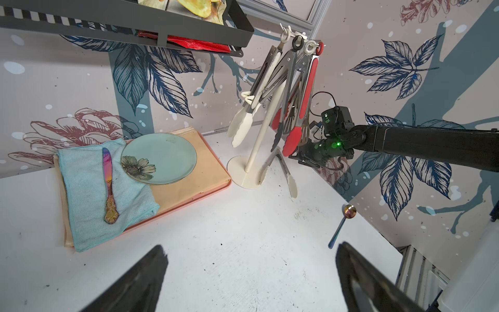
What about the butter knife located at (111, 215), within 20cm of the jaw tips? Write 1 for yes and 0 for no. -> 0
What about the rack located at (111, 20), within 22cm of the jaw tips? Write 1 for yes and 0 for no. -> 0
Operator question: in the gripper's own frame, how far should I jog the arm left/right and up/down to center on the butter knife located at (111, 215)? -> left 29.7cm, down 19.8cm
